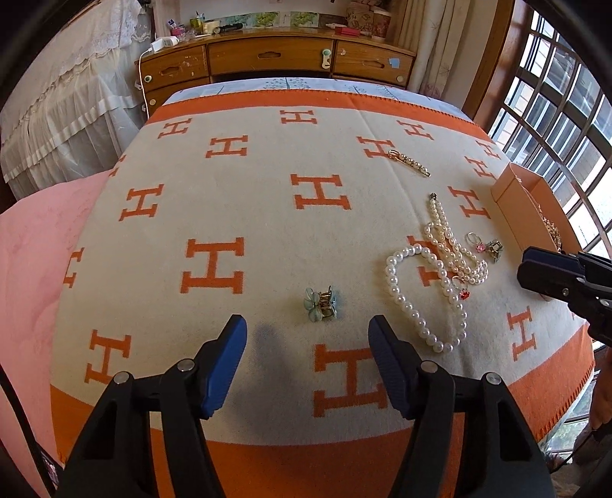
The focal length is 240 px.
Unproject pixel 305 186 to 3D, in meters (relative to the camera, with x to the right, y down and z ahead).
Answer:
(0.001, -0.065, 0.200)

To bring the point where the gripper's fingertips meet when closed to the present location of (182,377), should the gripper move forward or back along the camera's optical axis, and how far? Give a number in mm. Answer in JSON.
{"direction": "back", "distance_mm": 62}

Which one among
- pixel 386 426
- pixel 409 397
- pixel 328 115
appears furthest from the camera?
pixel 328 115

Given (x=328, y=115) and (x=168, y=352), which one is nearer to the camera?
(x=168, y=352)

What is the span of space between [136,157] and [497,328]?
42.8 cm

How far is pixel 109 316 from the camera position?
130mm

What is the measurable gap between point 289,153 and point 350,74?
838 millimetres

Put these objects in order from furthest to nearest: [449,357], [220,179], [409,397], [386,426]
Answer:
[220,179] > [449,357] > [386,426] > [409,397]

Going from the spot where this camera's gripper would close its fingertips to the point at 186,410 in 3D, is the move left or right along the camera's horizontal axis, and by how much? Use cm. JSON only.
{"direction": "left", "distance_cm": 3.6}

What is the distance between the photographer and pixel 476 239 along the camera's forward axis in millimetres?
185

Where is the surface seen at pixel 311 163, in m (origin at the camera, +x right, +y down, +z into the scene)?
(0.007, -0.094, 0.217)

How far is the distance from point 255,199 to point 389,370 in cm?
16.1

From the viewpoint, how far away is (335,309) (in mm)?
145

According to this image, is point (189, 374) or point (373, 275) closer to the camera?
point (189, 374)

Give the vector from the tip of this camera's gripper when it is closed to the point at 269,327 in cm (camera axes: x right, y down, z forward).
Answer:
(-2.1, 0.6, 0.9)

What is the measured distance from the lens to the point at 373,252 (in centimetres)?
17.0

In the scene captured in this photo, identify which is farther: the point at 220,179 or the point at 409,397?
the point at 220,179

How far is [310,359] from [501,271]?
0.20 meters

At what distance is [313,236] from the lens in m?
0.17

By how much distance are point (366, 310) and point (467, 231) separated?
5.50 inches

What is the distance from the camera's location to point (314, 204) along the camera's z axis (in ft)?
0.62

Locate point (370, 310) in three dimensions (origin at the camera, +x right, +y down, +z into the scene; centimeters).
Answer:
(4.3, 3.3, 14.8)

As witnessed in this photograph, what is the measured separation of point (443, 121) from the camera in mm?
322

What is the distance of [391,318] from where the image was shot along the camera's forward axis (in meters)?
0.14

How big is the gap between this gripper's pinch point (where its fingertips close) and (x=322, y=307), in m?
0.02

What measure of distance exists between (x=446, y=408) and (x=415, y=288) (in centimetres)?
11.5

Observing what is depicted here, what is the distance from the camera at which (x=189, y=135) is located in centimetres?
24.4
